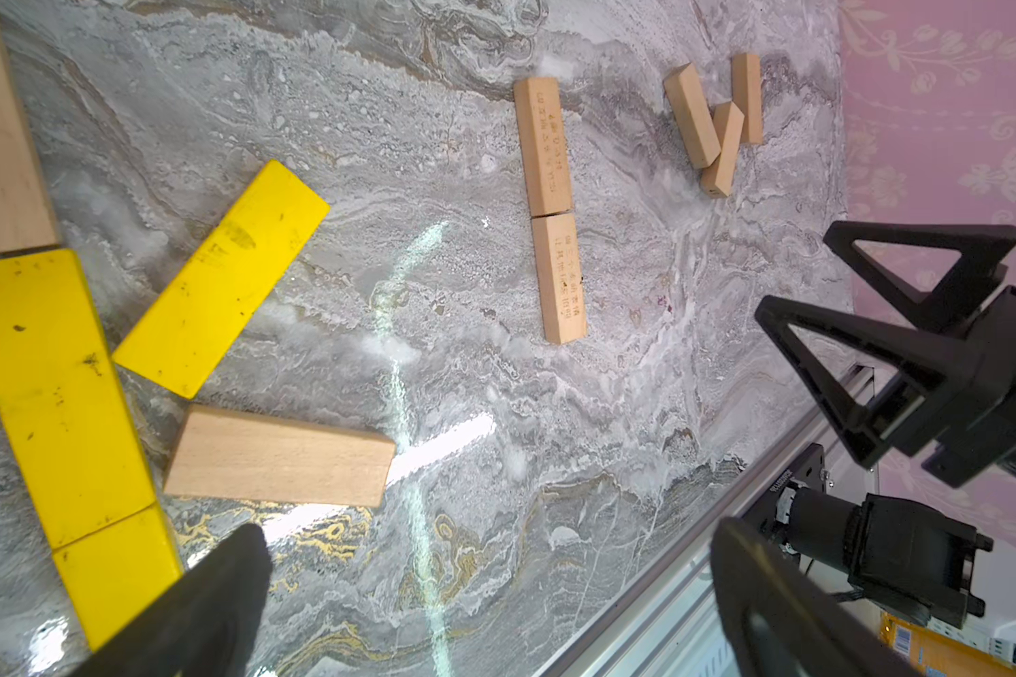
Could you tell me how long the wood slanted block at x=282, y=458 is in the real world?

0.088 metres

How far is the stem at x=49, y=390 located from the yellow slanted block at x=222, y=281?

0.059 metres

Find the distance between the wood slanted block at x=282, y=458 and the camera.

0.192 metres

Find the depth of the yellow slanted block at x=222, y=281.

0.178 metres

